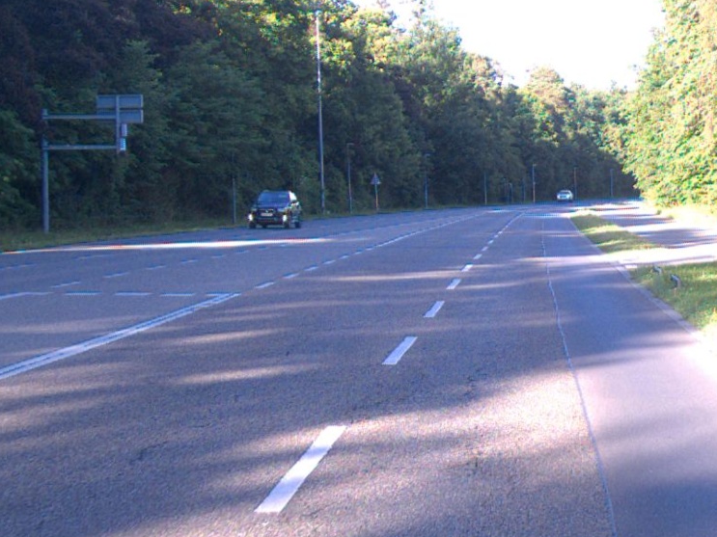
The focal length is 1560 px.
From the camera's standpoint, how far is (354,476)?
348 inches

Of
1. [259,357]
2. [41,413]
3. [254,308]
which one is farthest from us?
[254,308]

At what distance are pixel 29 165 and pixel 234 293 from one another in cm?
3669

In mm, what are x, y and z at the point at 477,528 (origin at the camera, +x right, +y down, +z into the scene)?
(566, 1182, 7469)

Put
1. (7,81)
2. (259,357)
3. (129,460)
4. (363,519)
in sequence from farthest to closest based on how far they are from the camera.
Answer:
1. (7,81)
2. (259,357)
3. (129,460)
4. (363,519)

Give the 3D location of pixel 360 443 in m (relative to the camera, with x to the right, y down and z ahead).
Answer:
(0.02, 1.06, 10.03)

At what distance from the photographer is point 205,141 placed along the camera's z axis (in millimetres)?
79896

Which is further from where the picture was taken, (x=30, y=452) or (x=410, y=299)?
(x=410, y=299)

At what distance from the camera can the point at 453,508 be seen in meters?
7.92

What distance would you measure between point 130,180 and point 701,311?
185 ft

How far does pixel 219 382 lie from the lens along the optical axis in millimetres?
13417

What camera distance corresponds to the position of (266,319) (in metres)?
20.2

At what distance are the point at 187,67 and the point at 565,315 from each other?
5993cm

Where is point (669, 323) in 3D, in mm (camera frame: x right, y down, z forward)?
(3950, 679, 19615)

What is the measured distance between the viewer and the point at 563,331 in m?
18.4

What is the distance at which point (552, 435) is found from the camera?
10294 millimetres

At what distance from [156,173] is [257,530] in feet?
235

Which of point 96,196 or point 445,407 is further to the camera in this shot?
point 96,196

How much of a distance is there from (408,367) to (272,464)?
17.3 feet

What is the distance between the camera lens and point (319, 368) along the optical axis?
1454 centimetres

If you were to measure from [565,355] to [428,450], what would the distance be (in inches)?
241

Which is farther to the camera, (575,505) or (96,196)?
(96,196)

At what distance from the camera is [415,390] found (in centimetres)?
1289
